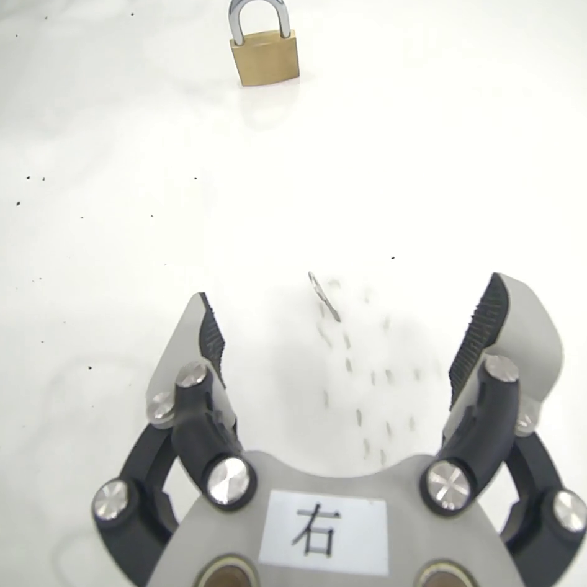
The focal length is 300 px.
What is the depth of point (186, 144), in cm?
20.7
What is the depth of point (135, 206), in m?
0.197
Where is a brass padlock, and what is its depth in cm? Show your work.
Position in the image: (266, 58)
Edges: (230, 42), (290, 27)
Apparent size = sqrt((290 - 230)^2 + (42 - 27)^2) = 62 px
Real size: about 4.0 cm
Depth = focal length * real size / apparent size = 300 * 4.0 / 62 = 19.4 cm
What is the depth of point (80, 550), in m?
0.150
